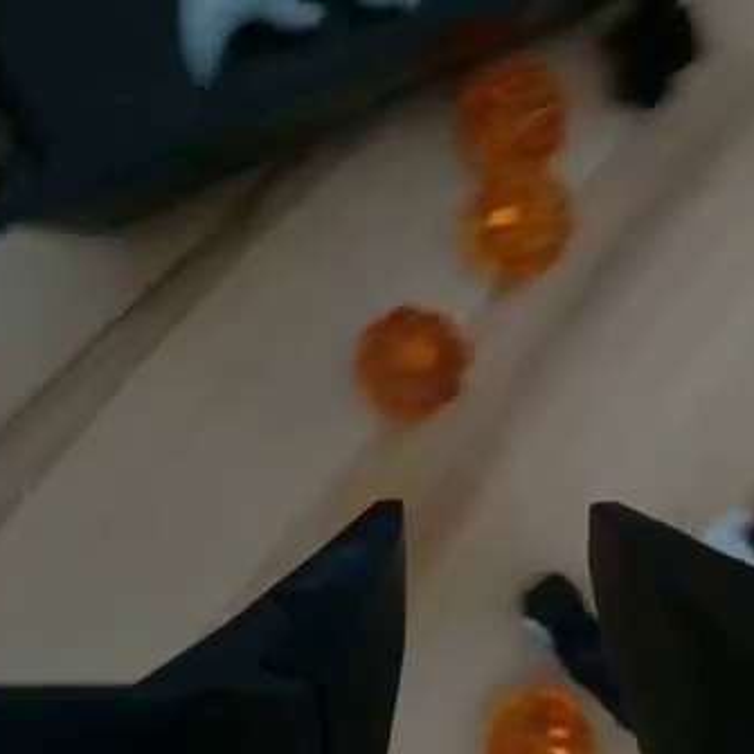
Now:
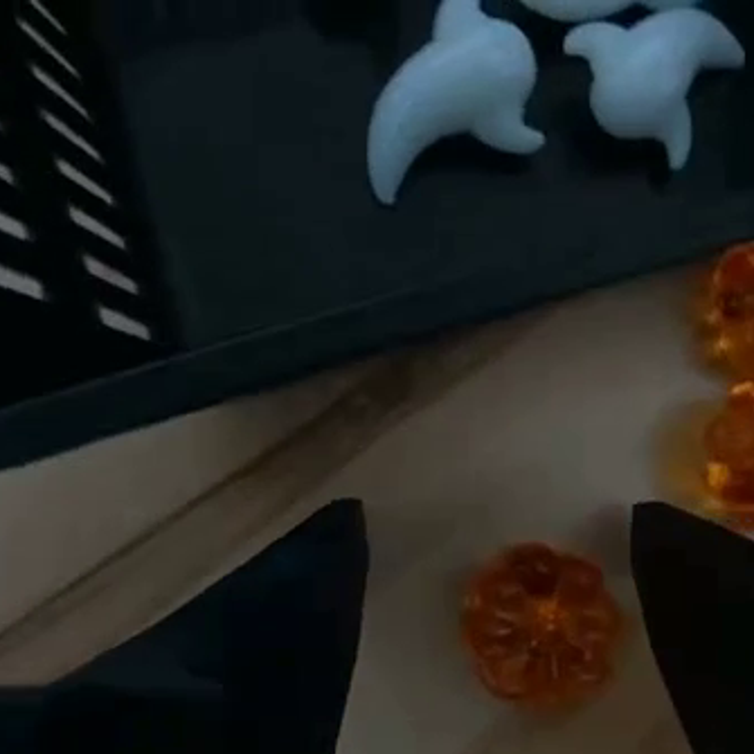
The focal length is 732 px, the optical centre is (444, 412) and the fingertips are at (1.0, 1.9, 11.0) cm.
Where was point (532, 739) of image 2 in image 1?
[399, 441]
